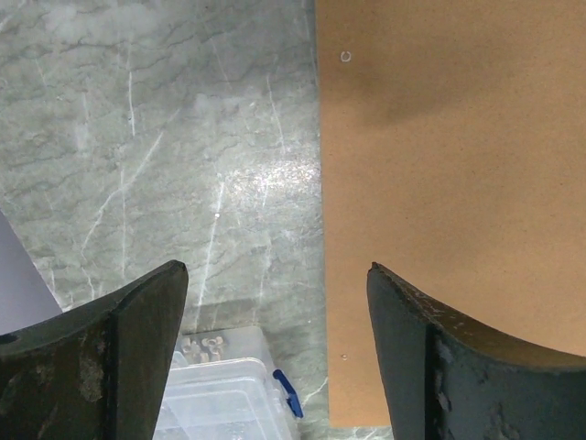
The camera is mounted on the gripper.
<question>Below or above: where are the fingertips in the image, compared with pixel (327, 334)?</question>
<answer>above</answer>
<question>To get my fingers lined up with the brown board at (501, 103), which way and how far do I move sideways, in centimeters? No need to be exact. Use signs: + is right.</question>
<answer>11</answer>
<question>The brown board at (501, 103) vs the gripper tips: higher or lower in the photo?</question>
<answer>higher</answer>
